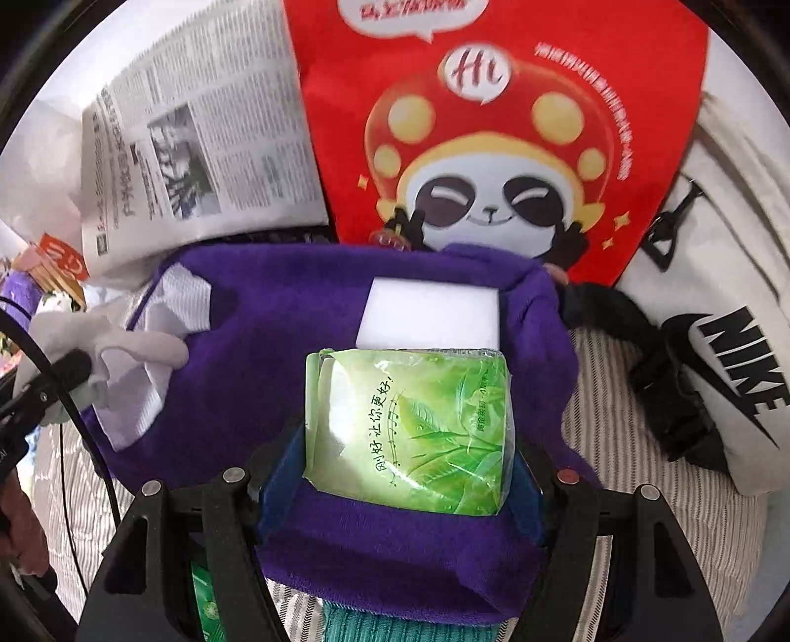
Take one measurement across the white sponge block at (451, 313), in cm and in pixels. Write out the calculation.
Physical size ~ 8.0 cm
Endpoints: (364, 313), (499, 313)
Size in the image = 499 - 364 = 135 px
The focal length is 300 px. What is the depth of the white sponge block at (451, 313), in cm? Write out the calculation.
Distance from the camera = focal length * physical size / size in the image = 300 * 8.0 / 135 = 17.8 cm
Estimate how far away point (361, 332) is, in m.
0.173
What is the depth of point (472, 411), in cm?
9.2
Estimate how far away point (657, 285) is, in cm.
15.2
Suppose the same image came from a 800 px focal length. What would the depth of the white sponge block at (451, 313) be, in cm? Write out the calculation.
Distance from the camera = focal length * physical size / size in the image = 800 * 8.0 / 135 = 47.4 cm
